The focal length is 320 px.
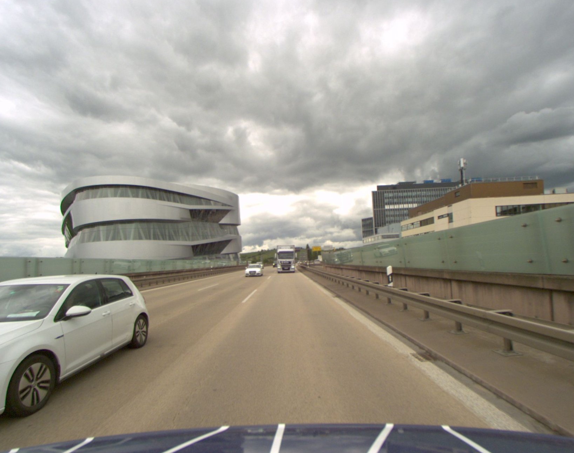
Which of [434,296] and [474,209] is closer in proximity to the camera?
[434,296]

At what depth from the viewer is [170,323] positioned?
895 centimetres

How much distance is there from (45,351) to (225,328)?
4.72 meters

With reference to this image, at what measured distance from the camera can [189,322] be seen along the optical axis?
8.91 m

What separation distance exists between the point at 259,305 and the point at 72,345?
8.52 m

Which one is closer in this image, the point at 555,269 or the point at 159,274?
the point at 555,269

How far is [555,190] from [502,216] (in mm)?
17121

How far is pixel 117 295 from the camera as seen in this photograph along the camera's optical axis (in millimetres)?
5503

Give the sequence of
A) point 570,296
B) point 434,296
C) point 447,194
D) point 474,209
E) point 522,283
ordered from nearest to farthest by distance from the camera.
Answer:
point 570,296 → point 522,283 → point 434,296 → point 474,209 → point 447,194

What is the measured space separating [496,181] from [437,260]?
75.2 m

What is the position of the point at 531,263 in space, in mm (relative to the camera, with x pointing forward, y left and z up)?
(5321, -4041, -641)

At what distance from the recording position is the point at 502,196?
225ft

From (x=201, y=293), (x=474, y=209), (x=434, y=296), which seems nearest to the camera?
(x=434, y=296)

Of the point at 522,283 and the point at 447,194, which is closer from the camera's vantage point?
the point at 522,283

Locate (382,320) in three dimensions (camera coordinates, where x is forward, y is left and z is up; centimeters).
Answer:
(805, -245, -244)

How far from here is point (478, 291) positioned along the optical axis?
680cm

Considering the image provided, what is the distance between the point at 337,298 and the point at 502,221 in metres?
69.1

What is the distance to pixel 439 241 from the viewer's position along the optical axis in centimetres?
842

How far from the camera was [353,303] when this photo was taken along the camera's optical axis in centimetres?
1147

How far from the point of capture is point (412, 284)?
404 inches

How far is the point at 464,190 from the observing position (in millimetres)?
73865

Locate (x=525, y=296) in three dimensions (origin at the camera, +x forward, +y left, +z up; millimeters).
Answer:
(5226, -3926, -1166)

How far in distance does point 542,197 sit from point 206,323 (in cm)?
8241
